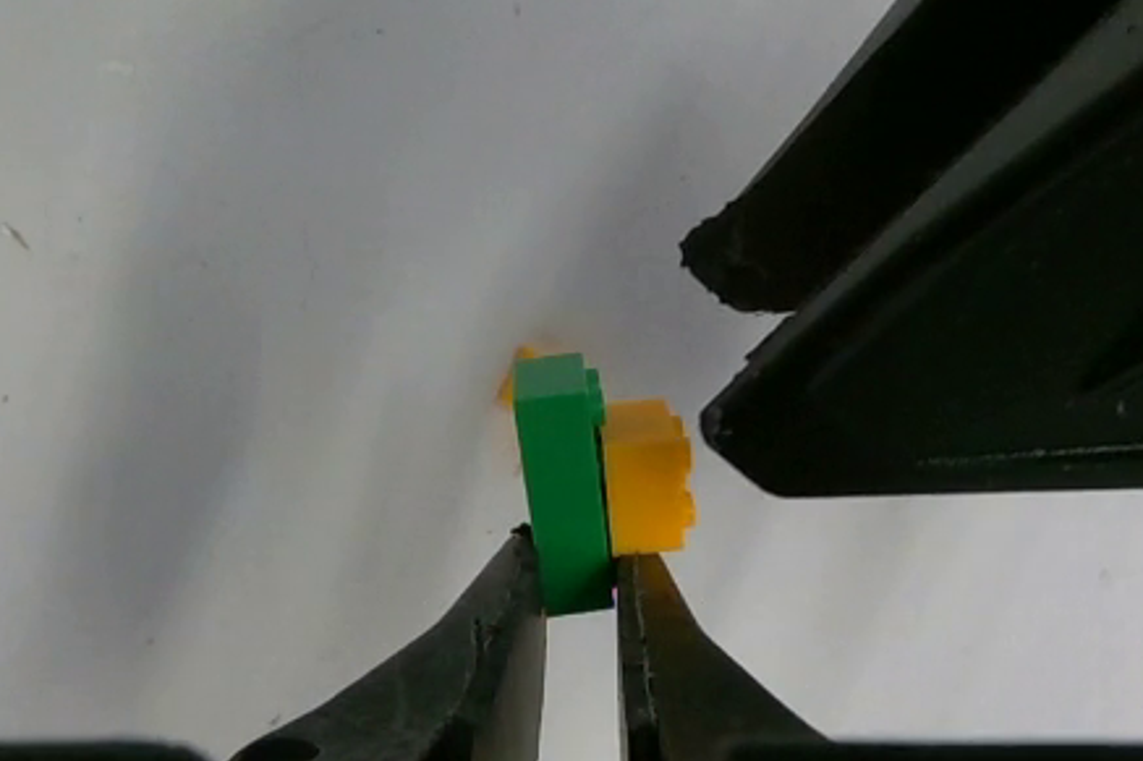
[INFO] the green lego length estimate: 3.4 cm
